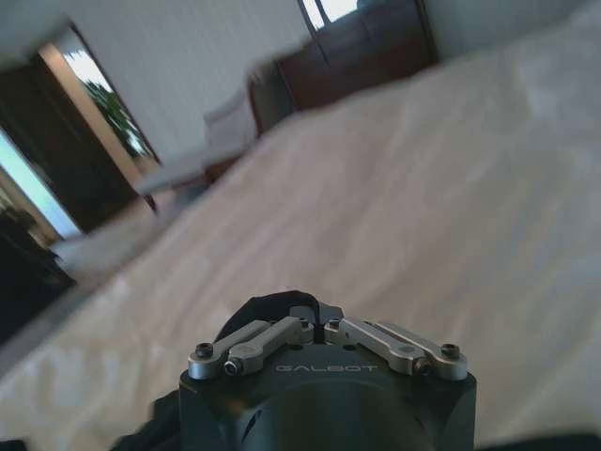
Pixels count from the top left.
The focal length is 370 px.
Input: Range to point (288, 132) (metres)? Tell me briefly.
Output: Approximately 1.39 m.
Input: What's the distance from my viewpoint to point (93, 263) (metres)? Tell me briefly.
Output: I'd estimate 3.35 m.
Input: Guess how far point (238, 248) is from the lens. I need it in metres. Tell me briefly.
Output: It's roughly 0.69 m from the lens.
Input: Work out how far point (52, 318) is from the camera's viewpoint. I need it in metres. Tell me briefly.
Output: Around 2.65 m.
Input: Please tell me whether point (239, 142) or point (249, 164) is farther from the camera. Tell me briefly.
Output: The farther one is point (239, 142).
Input: Can you tell how far point (554, 168) is from the camera (metres)? Tell me briefly.
Output: The depth is 0.48 m.
